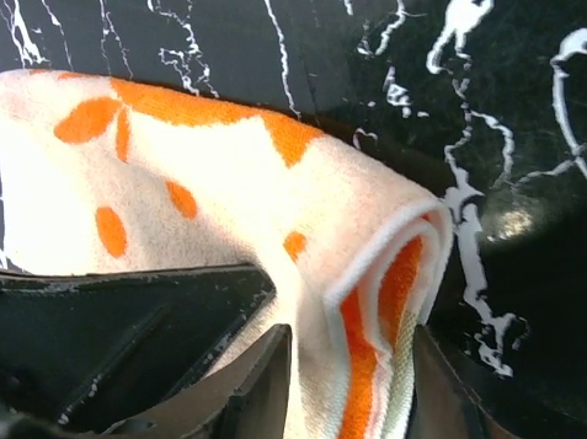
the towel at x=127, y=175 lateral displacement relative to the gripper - 92 millimetres left
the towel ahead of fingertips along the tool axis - 76 millimetres
